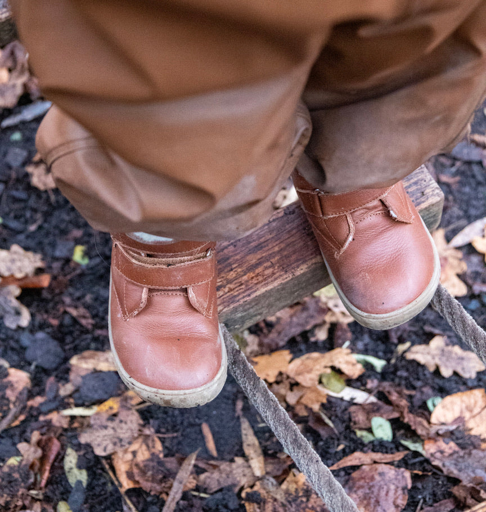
**Depth-wise, point (67, 327) or the brown leather shoe located at (166, 320): which comes first?**
The brown leather shoe located at (166, 320).

**Please tell me the depth of the wooden plank located at (290, 260) as seen from the camera. No need to be exact.**
50 cm.

**what's the real distance the wooden plank located at (290, 260) to the white rubber sole located at (170, 394)
No need to be exact.**
12 cm.

